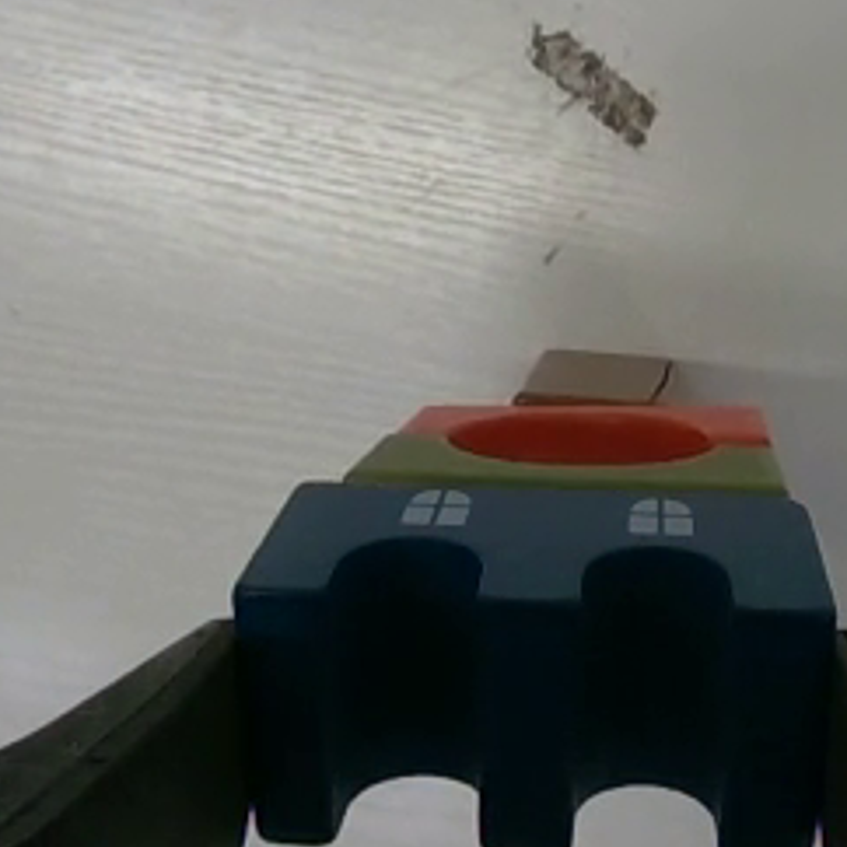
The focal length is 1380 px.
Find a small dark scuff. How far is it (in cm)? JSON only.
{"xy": [582, 71], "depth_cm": 28.4}
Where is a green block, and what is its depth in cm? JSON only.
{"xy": [404, 456], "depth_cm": 18.6}
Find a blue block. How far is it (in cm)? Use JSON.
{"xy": [544, 649], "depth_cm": 13.4}
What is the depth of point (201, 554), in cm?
31.2
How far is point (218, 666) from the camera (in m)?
0.13
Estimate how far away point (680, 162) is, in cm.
28.7
